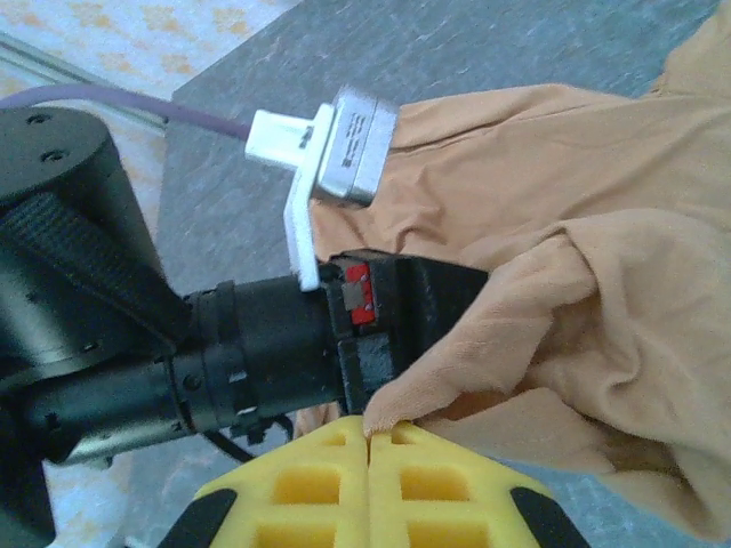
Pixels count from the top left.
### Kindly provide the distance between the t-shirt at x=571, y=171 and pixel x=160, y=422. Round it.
roughly 30 cm

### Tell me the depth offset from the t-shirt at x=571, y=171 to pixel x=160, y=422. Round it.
roughly -17 cm

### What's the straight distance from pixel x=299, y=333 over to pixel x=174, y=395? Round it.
roughly 5 cm

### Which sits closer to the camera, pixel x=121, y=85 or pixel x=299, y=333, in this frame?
pixel x=299, y=333

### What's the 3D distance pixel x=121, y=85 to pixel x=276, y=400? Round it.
roughly 79 cm

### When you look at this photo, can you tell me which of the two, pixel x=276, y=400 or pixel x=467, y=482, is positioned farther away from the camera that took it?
pixel x=276, y=400

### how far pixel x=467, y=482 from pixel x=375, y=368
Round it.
roughly 10 cm

